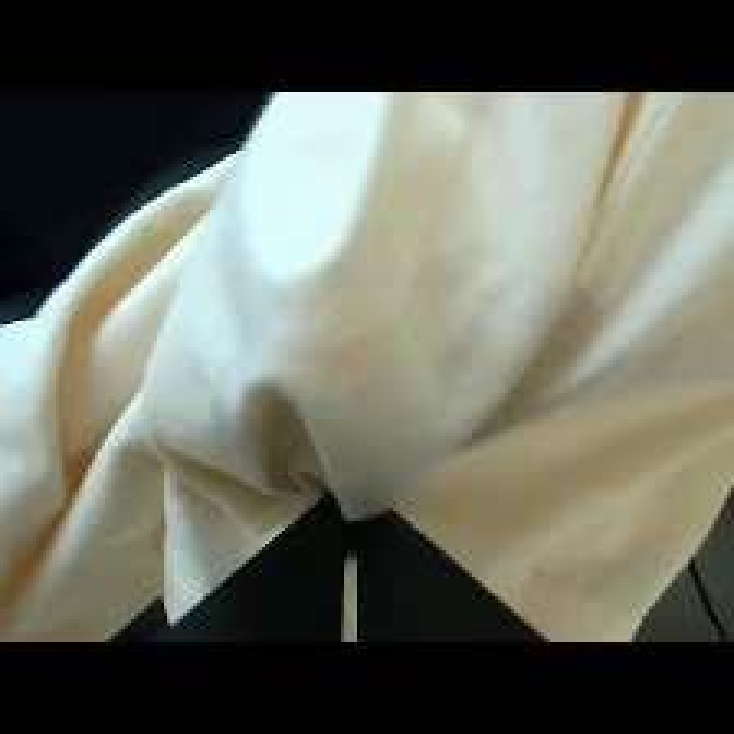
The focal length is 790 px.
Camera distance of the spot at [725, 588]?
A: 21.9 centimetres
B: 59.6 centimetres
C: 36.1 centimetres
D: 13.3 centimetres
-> A
